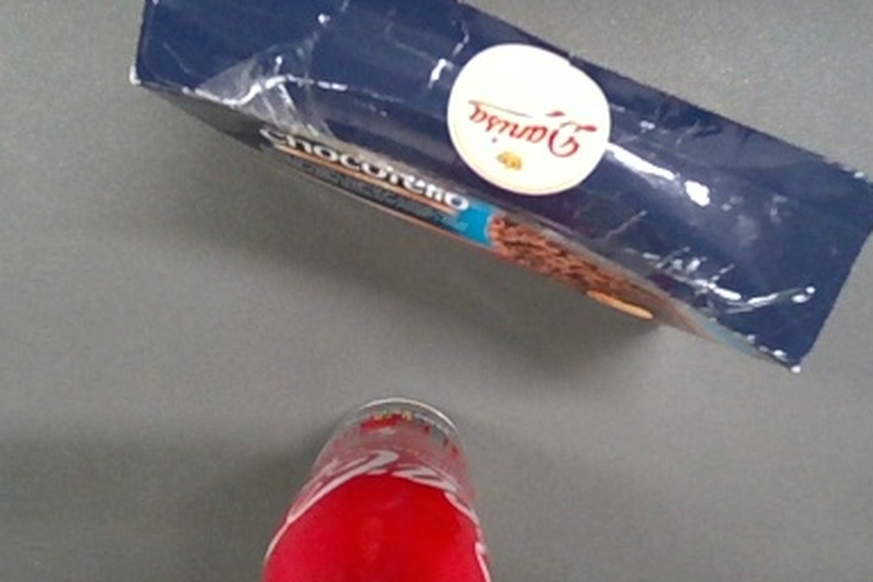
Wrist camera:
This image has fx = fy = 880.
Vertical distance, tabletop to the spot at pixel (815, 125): 0 millimeters.
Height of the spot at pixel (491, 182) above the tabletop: 119 millimeters.
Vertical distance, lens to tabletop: 301 millimeters.
